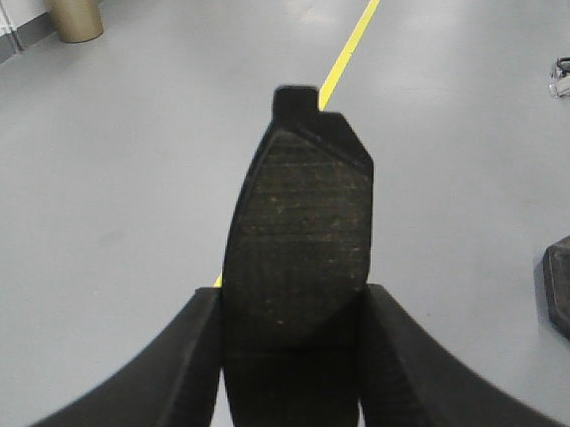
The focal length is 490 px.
the surface at (96, 51) depth from viewpoint	2.62 m
shallower of the surface at (3, 24) and the surface at (59, 165)	the surface at (59, 165)
the surface at (507, 256) distance from viewpoint	1.42 m
the surface at (76, 385) distance to camera	1.20 m
camera range to the surface at (444, 119)	1.95 m
the surface at (507, 256) ↔ the surface at (444, 119) distance	0.72 m
